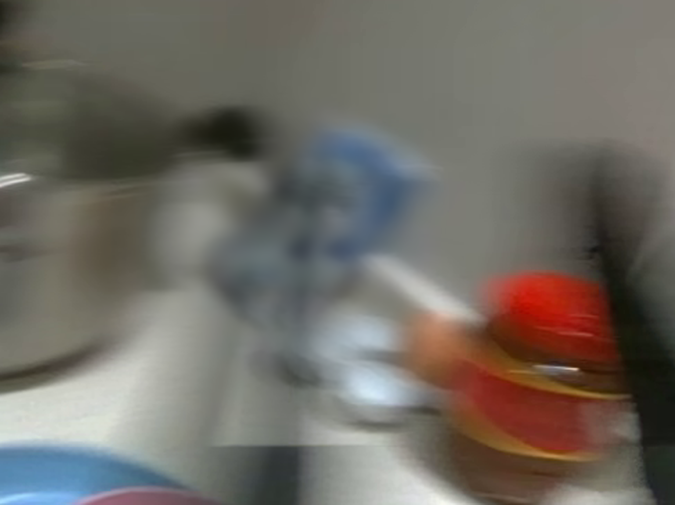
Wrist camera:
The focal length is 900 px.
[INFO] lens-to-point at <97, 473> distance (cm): 39.7
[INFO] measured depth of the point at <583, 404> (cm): 46.4
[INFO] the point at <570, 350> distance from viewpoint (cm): 46.3
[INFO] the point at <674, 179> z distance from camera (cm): 51.0
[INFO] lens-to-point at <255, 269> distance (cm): 62.5
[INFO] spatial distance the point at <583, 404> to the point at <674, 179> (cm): 14.5
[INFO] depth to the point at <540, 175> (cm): 57.4
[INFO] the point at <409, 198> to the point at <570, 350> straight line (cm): 21.5
